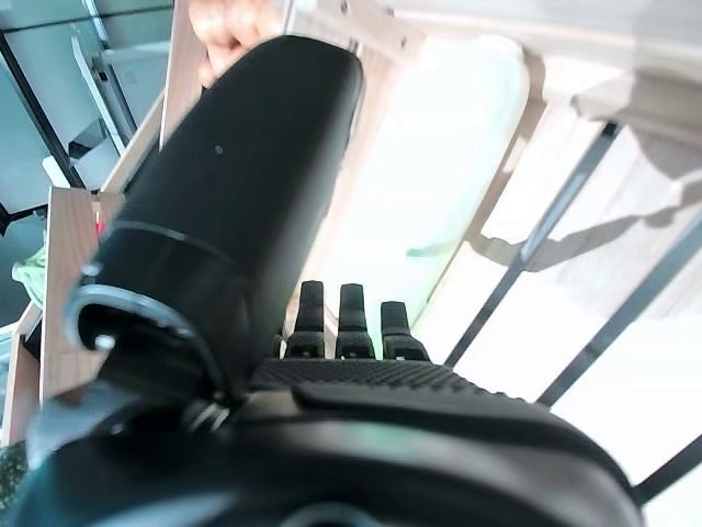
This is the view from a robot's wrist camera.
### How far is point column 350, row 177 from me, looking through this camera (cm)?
Roughly 40.6 centimeters from the viewpoint.

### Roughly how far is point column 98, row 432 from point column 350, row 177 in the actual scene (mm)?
386 millimeters or so.

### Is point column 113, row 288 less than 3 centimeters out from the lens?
No

